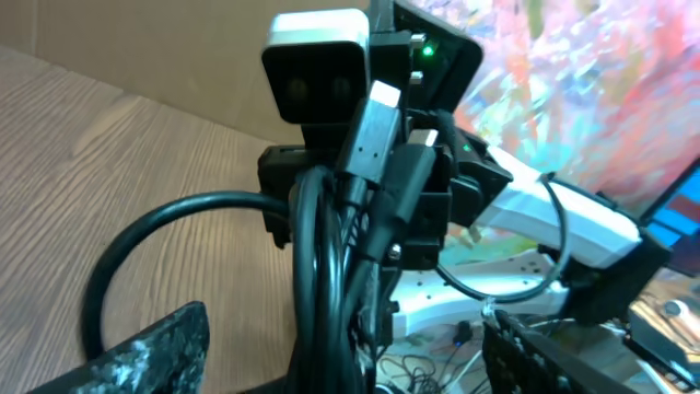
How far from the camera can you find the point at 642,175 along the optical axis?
1.203m

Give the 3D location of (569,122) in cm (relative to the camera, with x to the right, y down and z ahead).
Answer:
(62.2, -21.5, 100.6)

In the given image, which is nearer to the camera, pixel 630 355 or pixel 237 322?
pixel 237 322

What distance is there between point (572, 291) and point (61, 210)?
0.632 metres

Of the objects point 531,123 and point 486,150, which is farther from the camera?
point 531,123

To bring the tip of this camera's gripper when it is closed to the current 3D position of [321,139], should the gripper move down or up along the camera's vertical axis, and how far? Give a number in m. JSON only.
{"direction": "up", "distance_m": 0.063}

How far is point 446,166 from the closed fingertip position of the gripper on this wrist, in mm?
112

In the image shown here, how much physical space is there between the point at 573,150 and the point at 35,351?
4.131 feet

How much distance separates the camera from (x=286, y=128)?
84.5 centimetres

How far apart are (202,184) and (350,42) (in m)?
0.568

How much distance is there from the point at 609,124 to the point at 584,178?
0.662 feet

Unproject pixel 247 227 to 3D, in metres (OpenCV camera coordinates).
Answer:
(-0.177, 0.051, 0.610)

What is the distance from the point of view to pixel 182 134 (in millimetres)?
717

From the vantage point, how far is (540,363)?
0.070 m

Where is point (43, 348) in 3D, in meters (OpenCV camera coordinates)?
(-0.301, 0.148, 0.345)

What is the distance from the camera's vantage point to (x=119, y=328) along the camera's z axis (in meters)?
0.391

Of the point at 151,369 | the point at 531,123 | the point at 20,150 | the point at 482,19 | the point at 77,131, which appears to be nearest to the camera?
the point at 151,369

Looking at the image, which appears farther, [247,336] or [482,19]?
[482,19]

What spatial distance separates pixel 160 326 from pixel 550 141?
1162mm

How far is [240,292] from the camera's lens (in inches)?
19.84

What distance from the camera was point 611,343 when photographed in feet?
3.510

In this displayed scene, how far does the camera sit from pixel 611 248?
349mm

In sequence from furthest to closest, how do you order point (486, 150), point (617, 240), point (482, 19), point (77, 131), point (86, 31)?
point (482, 19) > point (86, 31) > point (77, 131) > point (617, 240) > point (486, 150)

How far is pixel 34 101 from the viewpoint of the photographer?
583 mm

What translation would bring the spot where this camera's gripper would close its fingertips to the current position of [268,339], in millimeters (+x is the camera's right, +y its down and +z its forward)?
(-109, 155, 376)

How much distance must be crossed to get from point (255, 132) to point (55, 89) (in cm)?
37.2

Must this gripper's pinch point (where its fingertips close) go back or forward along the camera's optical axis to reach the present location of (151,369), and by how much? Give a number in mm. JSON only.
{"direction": "back", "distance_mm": 24}
